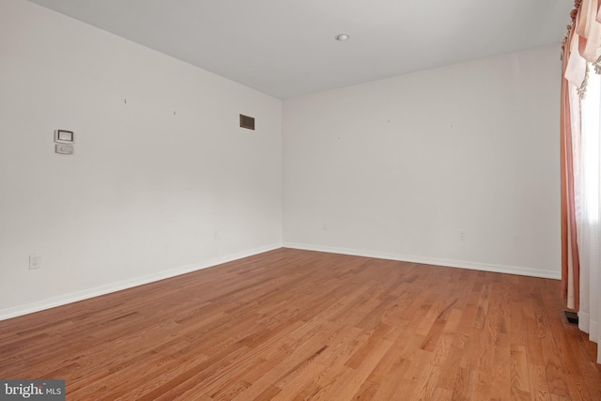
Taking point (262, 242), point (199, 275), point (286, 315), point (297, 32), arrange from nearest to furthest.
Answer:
point (286, 315)
point (297, 32)
point (199, 275)
point (262, 242)

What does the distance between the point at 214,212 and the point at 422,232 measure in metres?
2.93

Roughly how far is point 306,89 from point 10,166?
390 cm

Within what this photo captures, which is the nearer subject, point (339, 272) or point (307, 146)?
point (339, 272)

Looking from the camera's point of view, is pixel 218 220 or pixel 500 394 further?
pixel 218 220

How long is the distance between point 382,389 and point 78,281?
2928mm

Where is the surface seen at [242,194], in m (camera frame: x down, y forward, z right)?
(-0.09, 4.89, -0.90)

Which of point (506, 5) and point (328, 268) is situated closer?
point (506, 5)

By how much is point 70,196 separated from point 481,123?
4685mm

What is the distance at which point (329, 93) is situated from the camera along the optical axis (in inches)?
206

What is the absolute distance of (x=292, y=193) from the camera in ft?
18.5

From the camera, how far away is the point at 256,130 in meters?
5.18

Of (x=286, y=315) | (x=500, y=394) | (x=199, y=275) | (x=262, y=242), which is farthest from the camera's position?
(x=262, y=242)

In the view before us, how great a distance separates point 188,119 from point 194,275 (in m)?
1.98

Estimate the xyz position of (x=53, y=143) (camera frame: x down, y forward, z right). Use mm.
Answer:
(-519, 2844, -2243)

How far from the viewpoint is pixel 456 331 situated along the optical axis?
7.44 feet

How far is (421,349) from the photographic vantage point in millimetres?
2008

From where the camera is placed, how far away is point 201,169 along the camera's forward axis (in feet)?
13.8

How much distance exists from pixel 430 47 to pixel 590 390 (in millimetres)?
3396

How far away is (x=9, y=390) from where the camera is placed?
165cm

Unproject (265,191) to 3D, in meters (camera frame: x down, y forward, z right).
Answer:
(-0.16, 5.36, -0.60)

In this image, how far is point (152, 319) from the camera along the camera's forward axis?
99.7 inches

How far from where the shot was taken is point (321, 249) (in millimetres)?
5328
